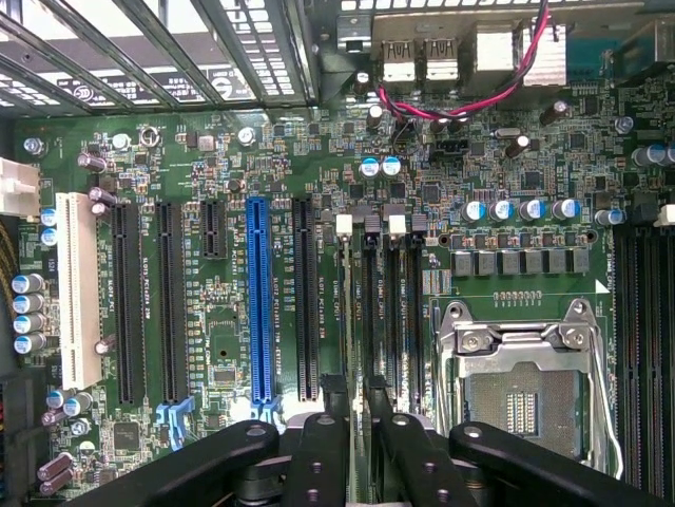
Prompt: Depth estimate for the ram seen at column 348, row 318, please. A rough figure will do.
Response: 19 cm

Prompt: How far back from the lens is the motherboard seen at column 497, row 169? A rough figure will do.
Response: 19 cm

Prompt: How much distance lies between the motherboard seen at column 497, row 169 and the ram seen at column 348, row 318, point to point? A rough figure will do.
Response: 10 cm

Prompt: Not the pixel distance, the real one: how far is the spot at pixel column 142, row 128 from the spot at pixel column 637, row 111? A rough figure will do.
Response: 23 cm

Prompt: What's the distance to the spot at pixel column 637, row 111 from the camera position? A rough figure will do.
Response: 19 cm

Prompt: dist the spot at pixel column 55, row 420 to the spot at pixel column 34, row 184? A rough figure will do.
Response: 11 cm

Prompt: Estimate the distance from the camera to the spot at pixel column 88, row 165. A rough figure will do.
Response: 18 cm

